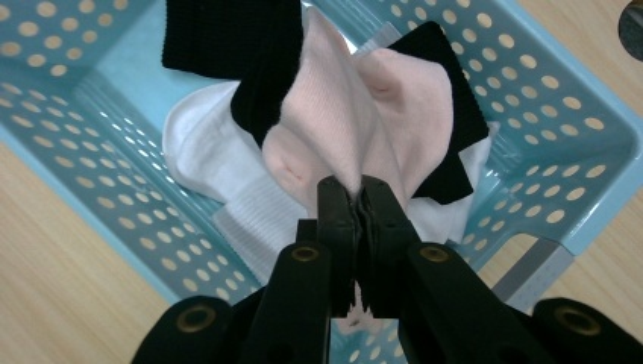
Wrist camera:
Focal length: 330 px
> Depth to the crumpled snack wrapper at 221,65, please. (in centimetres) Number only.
No crumpled snack wrapper in view
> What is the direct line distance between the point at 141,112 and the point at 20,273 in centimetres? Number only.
14.8
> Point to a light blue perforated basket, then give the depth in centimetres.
91,188, 16.7cm
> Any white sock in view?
Yes
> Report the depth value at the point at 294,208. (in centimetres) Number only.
22.1
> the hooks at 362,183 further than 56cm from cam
Not in frame
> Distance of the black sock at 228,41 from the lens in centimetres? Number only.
22.5
